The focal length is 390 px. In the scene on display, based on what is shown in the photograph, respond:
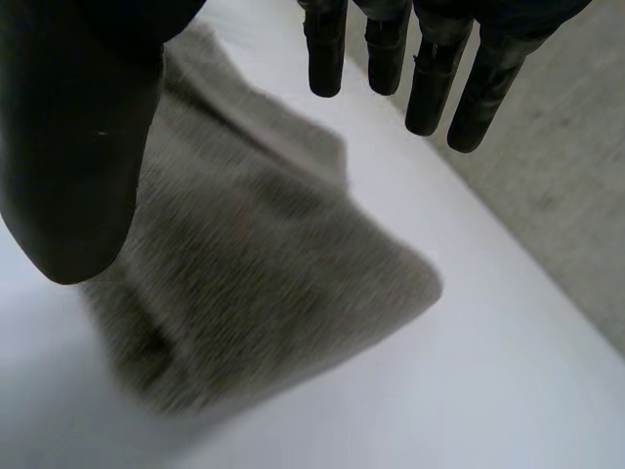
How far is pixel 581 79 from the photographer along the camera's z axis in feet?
1.823

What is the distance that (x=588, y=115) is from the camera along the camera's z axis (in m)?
0.557

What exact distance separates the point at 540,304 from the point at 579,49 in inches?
14.66

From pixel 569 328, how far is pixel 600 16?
0.437m

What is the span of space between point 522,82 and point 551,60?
46 mm

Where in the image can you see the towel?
(264, 274)

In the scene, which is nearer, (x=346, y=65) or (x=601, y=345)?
(x=601, y=345)

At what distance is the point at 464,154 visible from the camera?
67.1cm

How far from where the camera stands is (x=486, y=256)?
1.650ft

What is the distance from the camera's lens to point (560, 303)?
1.856ft

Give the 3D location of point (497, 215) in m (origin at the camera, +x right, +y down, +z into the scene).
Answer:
(0.320, -0.027, 0.649)

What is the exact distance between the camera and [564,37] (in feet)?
1.838

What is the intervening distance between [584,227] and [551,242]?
50mm

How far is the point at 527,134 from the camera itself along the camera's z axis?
60.7 centimetres

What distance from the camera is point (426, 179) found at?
561 millimetres

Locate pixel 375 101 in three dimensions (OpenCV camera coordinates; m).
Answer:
(0.116, -0.227, 0.672)
